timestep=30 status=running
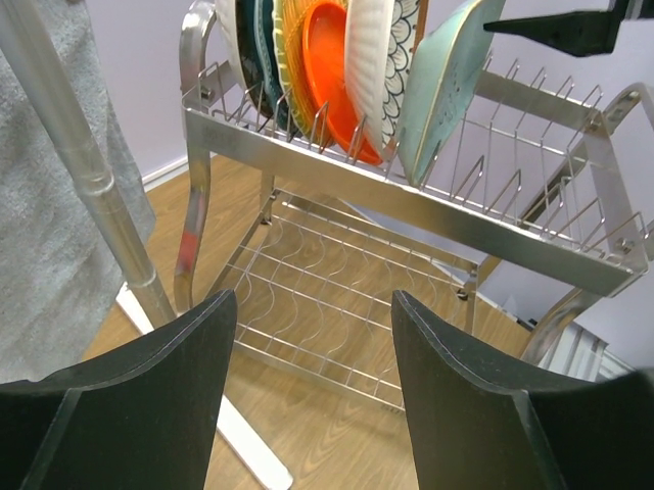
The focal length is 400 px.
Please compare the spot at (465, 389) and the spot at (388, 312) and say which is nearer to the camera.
the spot at (465, 389)

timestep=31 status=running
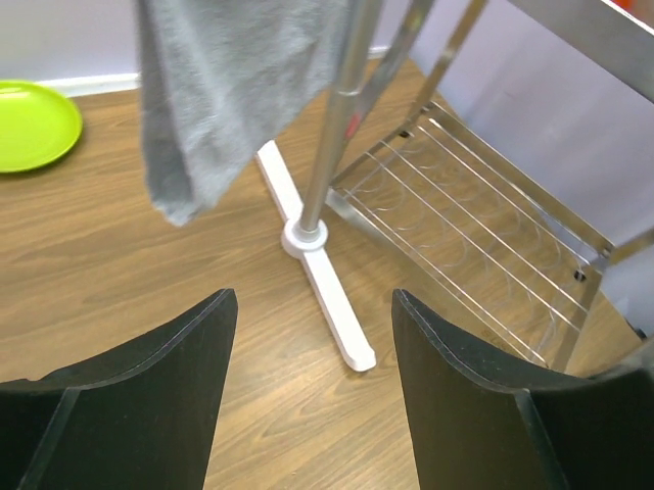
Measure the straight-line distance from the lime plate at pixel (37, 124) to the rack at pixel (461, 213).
600 mm

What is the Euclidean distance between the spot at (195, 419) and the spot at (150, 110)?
146 mm

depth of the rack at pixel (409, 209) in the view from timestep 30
292 mm

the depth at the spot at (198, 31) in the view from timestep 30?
300 mm

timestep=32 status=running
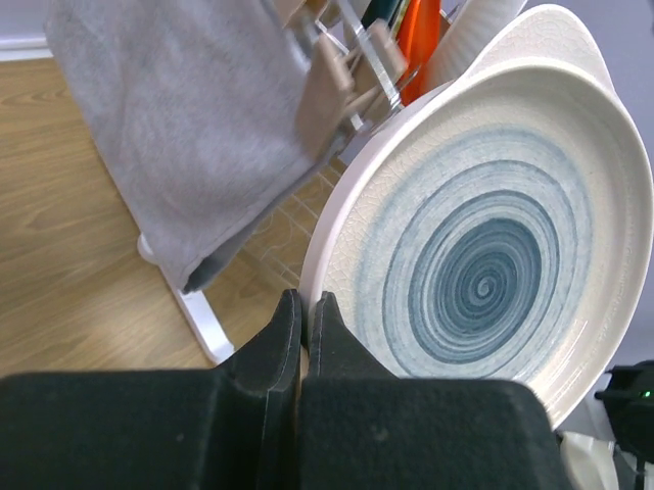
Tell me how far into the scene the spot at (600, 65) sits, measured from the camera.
152 mm

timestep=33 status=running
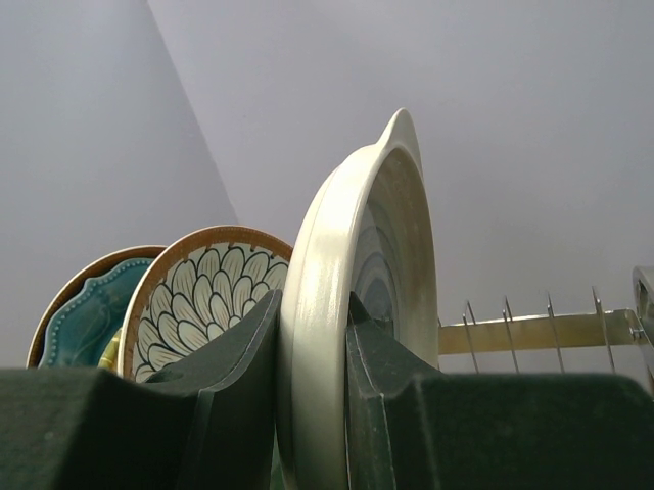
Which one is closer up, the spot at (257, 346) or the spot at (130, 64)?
the spot at (257, 346)

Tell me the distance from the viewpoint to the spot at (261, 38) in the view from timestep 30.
263 mm

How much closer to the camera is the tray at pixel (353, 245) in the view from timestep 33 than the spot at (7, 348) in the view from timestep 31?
274 mm

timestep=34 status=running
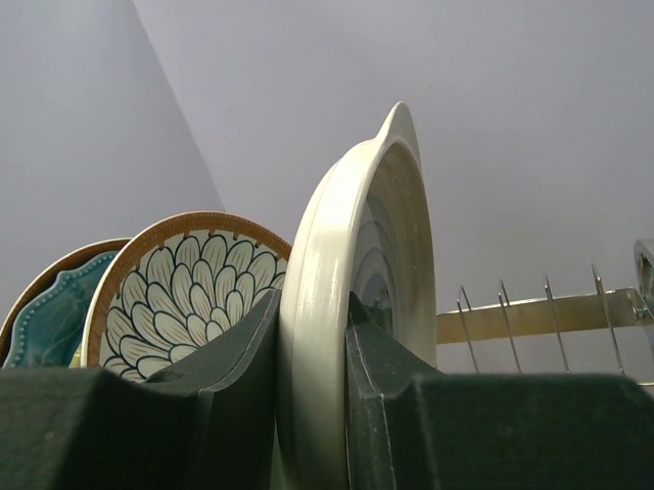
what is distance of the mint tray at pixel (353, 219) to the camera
116 mm

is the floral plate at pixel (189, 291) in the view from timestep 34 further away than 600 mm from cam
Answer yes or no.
no

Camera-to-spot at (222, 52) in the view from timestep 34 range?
546 mm

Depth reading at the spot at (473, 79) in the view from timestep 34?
372 mm

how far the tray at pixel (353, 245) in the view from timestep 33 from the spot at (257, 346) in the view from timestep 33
39 mm

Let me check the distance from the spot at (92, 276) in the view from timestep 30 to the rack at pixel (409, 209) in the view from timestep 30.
251 mm

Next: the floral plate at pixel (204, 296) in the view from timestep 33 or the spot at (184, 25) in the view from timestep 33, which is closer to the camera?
the floral plate at pixel (204, 296) in the view from timestep 33

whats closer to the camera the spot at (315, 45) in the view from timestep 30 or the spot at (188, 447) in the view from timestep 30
the spot at (188, 447) in the view from timestep 30

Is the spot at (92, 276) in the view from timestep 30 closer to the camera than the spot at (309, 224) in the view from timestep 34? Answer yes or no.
no

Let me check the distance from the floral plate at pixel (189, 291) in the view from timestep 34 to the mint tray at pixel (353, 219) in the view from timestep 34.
185 mm

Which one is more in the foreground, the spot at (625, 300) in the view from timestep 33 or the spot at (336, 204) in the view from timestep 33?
the spot at (336, 204) in the view from timestep 33

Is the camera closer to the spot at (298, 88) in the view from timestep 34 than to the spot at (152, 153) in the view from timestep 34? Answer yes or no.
yes

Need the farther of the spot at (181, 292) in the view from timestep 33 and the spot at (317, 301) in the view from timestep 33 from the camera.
the spot at (181, 292) in the view from timestep 33

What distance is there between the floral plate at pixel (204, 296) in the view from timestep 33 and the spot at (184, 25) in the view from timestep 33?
503 mm

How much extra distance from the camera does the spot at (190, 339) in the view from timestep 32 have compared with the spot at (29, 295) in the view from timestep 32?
81 mm

